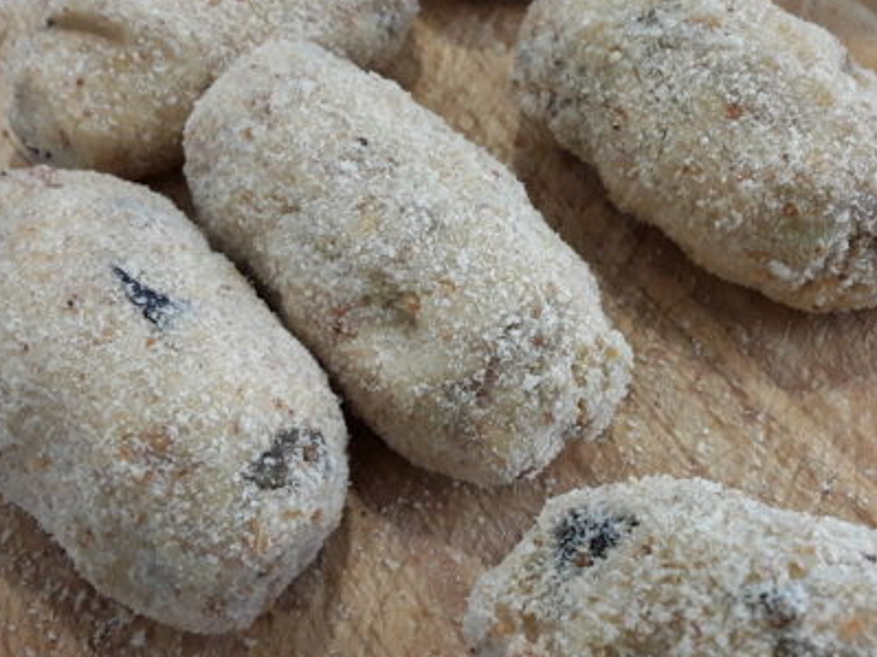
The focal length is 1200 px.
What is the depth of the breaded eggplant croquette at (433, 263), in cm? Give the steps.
Opposite edges: (237, 58), (560, 453)
Real span ≈ 8.2 cm
Span in the image = √((560 - 237)² + (453 - 58)²) = 510 px
Distance from the camera = focal length · real span / span in the image = 1200 · 8.2 / 510 = 19.3 cm
